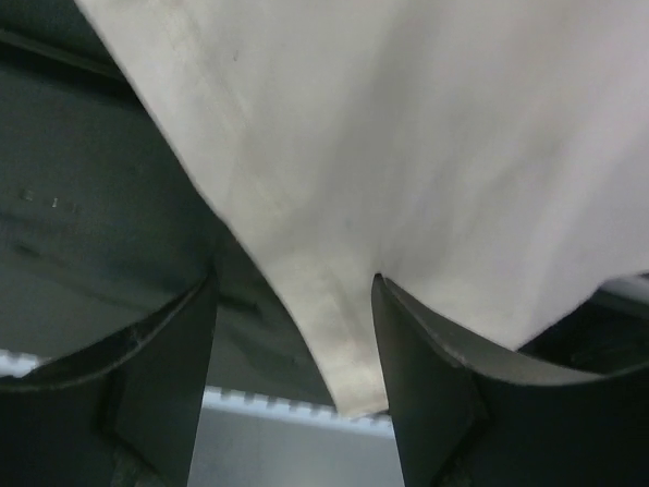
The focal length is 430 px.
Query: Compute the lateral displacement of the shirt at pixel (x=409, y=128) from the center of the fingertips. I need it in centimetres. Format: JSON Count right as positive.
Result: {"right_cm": 3.5}
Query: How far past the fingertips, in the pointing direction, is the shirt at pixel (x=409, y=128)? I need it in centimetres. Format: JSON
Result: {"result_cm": 2.4}
